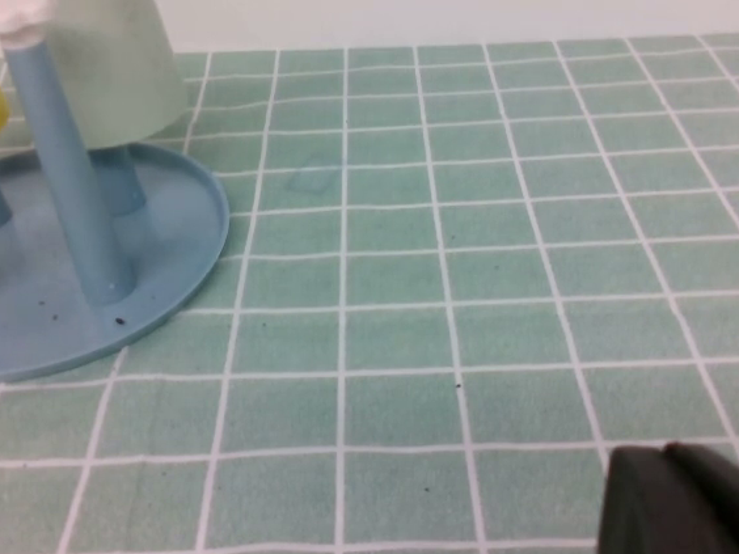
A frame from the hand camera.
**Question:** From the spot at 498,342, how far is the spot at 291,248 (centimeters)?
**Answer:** About 10.6 cm.

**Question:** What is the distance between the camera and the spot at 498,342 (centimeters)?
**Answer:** About 31.5 cm.

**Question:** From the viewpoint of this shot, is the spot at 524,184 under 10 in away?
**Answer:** No.

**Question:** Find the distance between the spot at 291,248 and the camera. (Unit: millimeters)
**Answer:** About 361 mm.

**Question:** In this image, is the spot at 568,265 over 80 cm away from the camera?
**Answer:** No.

